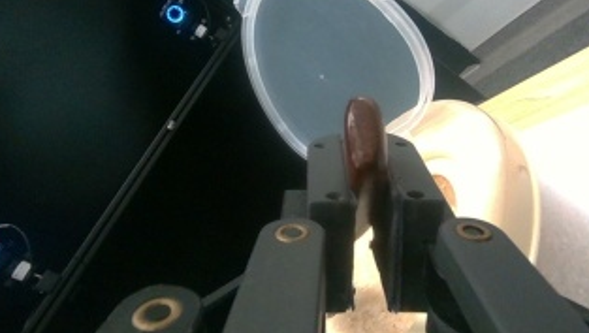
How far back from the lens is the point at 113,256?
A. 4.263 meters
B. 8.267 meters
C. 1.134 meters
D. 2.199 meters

C

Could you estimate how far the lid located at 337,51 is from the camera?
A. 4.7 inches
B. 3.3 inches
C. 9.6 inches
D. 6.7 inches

C

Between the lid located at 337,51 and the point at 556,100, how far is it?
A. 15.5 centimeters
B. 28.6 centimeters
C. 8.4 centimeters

B

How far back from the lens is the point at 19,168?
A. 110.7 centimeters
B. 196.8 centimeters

A

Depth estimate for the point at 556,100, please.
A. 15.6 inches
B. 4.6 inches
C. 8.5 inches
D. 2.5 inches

A

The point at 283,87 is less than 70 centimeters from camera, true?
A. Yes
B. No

A

